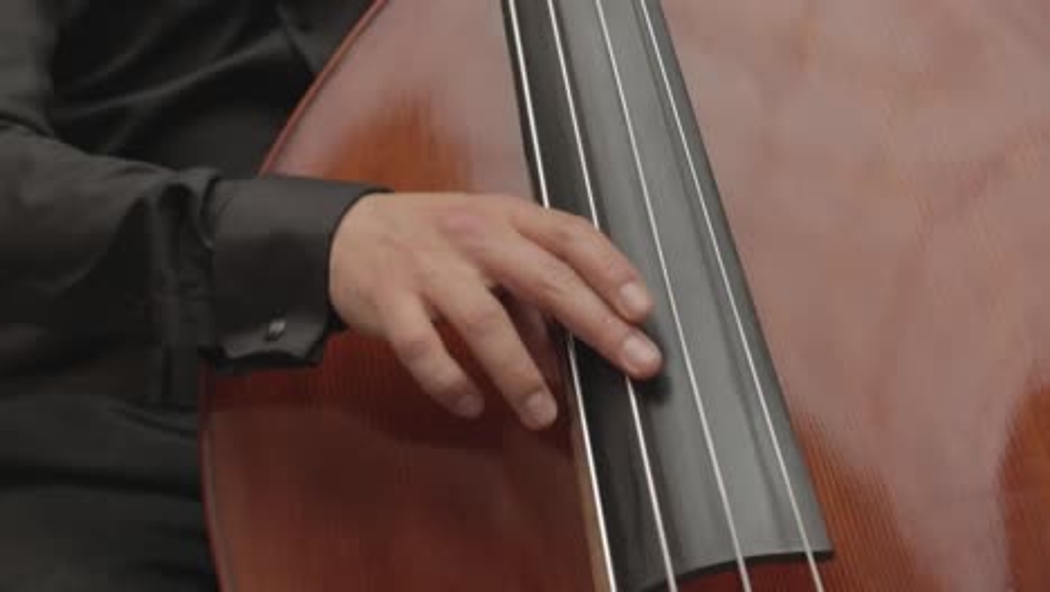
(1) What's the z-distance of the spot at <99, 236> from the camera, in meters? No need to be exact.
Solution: I'd say 0.99 m.
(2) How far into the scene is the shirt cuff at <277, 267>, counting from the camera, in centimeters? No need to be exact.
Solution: I'd estimate 96 cm.
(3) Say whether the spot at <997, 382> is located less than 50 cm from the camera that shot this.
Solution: nope
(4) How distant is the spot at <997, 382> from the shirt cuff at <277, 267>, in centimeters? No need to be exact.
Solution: Best guess: 37 cm.
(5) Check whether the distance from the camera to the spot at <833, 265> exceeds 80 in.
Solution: nope
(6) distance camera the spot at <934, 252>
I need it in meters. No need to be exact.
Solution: The depth is 0.95 m.
